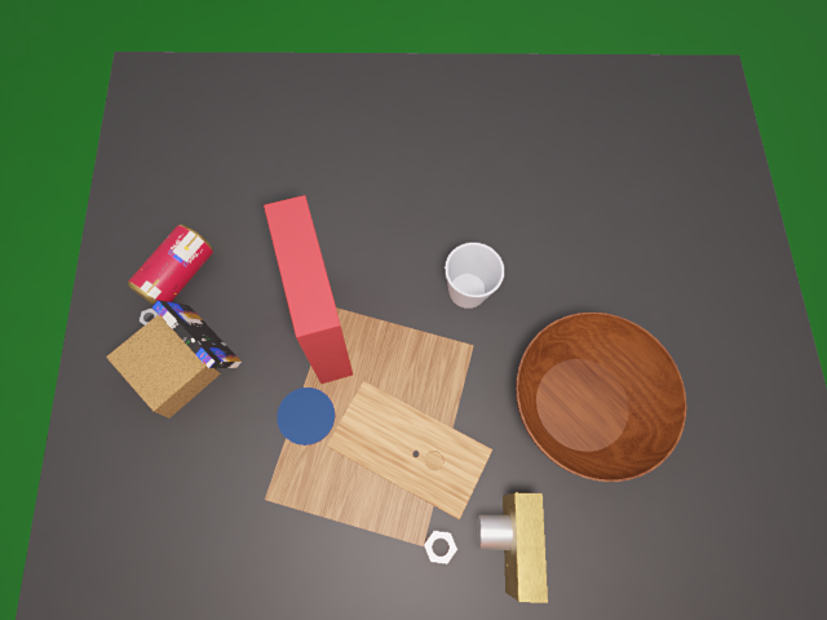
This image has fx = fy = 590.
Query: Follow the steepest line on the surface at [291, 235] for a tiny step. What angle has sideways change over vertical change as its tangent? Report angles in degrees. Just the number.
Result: 90
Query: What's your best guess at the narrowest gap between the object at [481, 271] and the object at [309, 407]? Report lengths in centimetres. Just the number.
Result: 24.3
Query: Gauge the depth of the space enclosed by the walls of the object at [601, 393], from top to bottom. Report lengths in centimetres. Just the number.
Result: 8.5
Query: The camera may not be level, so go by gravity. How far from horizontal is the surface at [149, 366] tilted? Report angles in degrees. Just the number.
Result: 0
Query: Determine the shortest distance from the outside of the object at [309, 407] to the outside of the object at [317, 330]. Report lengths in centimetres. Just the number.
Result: 0.9
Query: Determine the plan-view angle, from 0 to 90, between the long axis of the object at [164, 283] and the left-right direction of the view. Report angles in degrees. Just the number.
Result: 57
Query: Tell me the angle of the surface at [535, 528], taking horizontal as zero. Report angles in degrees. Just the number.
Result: 0
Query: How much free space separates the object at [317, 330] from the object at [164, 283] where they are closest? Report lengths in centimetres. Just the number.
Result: 13.3
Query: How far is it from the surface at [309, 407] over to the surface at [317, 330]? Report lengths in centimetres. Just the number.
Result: 25.2
